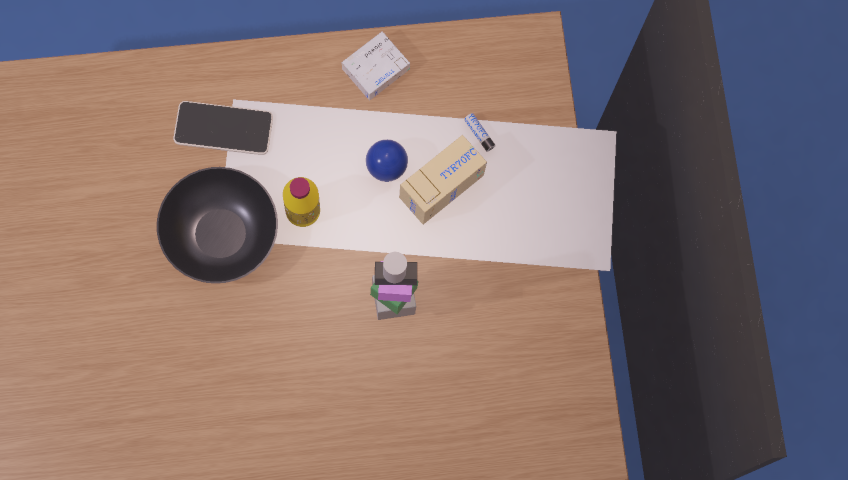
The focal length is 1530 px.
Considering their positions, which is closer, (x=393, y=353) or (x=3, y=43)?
(x=393, y=353)

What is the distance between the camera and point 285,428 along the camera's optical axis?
2.34m

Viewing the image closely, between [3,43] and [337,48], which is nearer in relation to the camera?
[337,48]

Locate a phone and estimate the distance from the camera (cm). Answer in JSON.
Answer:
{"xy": [223, 128], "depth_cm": 244.5}

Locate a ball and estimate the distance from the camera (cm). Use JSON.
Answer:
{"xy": [386, 160], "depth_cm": 238.2}

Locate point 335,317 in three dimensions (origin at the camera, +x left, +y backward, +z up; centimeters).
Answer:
(13.8, -238.3, -12.0)

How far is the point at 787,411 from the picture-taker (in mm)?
3098

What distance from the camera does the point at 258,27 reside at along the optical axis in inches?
128.53

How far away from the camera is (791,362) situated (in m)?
3.12

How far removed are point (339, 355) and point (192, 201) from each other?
0.34m

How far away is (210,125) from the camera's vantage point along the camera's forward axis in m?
2.44

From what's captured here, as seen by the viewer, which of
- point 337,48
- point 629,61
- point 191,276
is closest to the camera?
point 191,276

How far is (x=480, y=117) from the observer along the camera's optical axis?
2.48 metres

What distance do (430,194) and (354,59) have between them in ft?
0.88

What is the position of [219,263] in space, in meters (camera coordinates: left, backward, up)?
(0.319, -2.391, -0.037)

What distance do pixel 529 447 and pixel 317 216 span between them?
487 millimetres

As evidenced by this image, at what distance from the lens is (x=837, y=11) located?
10.913 feet

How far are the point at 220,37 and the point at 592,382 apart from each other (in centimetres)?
129.8

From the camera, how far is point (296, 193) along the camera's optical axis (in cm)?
229.7
